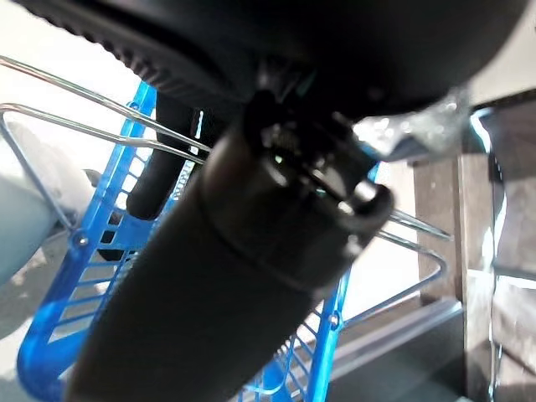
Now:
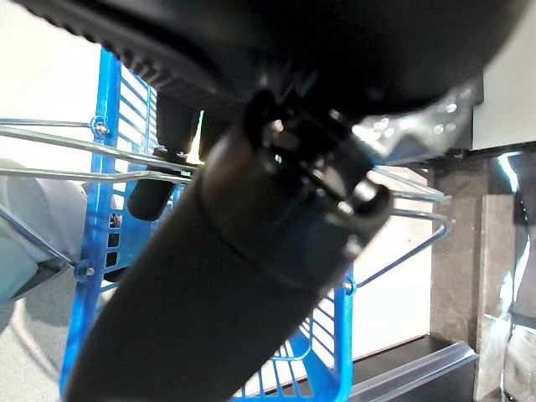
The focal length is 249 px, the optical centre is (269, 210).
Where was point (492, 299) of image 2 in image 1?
[474, 254]
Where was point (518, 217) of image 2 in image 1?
[493, 174]
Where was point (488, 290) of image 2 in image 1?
[470, 246]
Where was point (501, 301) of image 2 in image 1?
[483, 255]
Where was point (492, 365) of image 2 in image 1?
[479, 317]
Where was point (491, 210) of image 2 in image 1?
[466, 170]
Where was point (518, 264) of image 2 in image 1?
[497, 219]
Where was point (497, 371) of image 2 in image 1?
[484, 322]
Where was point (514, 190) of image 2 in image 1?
[487, 149]
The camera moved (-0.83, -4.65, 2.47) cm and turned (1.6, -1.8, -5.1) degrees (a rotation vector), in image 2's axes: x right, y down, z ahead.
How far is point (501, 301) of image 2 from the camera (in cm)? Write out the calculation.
Same point in image 1: (483, 255)
Lens distortion: small
With the camera's turn undone = (483, 255) rotated by (-1.6, 1.8, 5.1) degrees = (493, 283)
Shift in y = 283 − 301 = -18 px
Pixels from centre = 283 − 210 = 73 px
Depth = (focal length × move down − pixels from centre × move ahead) ÷ shift = (249 × (-4.65) − 73 × 2.47) ÷ (-18) = (-1157.85 − 180.31) ÷ (-18) = -1338.16 ÷ (-18) = 74.3 cm
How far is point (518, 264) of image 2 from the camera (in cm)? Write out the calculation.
Same point in image 1: (497, 219)
Lens distortion: small
With the camera's turn undone = (497, 219) rotated by (-1.6, 1.8, 5.1) degrees = (510, 248)
Shift in y = 248 − 264 = -16 px
Pixels from centre = 248 − 210 = 38 px
Depth = (focal length × move down − pixels from centre × move ahead) ÷ shift = (249 × (-4.65) − 38 × 2.47) ÷ (-16) = (-1157.85 − 93.86) ÷ (-16) = -1251.71 ÷ (-16) = 78.2 cm
